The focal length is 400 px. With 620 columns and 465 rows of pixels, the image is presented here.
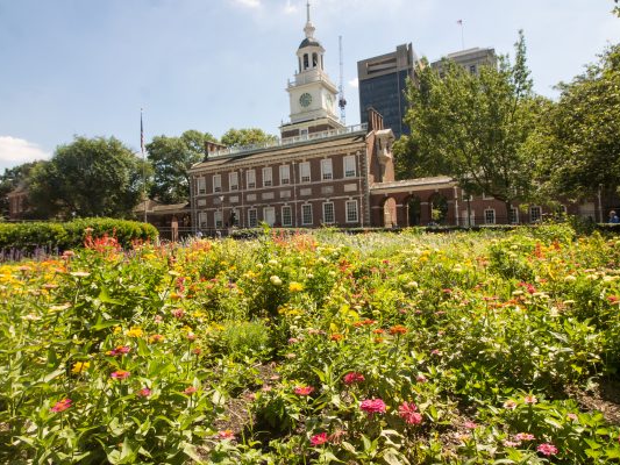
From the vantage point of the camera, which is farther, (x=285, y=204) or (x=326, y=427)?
(x=285, y=204)

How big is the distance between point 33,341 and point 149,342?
68 centimetres

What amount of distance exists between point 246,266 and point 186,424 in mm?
4648

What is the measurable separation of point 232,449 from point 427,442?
127cm

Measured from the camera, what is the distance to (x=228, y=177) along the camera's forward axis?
40.5 meters

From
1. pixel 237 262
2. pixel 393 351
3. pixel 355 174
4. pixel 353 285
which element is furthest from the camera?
pixel 355 174

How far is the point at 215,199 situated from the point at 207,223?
276cm

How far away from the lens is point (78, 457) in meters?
1.69

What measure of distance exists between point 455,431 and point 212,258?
496cm

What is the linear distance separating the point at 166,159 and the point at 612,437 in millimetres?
55825

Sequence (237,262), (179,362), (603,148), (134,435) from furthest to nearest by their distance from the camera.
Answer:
(603,148)
(237,262)
(179,362)
(134,435)

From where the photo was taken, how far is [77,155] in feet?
134

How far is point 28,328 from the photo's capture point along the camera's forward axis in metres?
2.57

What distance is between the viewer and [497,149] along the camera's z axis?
777 inches

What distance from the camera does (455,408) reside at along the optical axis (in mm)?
2901

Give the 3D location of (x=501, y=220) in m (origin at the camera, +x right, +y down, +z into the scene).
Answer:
(15.68, -1.01, 32.55)

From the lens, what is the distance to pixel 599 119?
44.3ft

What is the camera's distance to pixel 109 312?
2.99 m

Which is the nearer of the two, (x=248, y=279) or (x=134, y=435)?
(x=134, y=435)

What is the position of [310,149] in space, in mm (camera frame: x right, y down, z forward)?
(-28, -7631, 36218)

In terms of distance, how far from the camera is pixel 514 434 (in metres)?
2.39

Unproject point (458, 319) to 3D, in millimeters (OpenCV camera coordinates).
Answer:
(1371, 798, 3664)

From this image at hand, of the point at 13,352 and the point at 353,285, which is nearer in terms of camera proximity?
the point at 13,352
